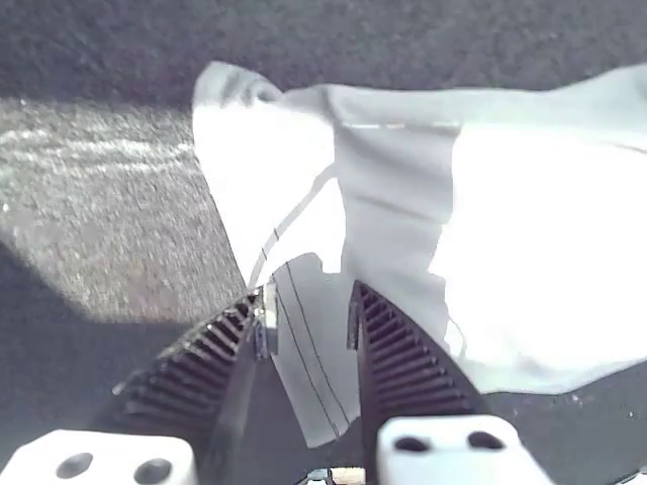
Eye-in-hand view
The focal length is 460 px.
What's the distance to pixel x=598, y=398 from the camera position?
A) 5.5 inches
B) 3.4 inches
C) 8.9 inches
C)
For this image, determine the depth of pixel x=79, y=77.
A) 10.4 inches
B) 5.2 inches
B)
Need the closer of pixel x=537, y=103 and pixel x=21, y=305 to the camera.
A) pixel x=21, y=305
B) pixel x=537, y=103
B)
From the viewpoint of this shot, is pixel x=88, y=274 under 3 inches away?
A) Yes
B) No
B)
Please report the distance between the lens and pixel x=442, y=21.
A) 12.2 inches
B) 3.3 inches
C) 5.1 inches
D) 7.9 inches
C)
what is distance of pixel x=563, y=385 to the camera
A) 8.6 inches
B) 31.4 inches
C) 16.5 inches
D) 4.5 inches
A)
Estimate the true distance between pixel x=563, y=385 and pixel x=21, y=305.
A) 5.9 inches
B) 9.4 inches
B)
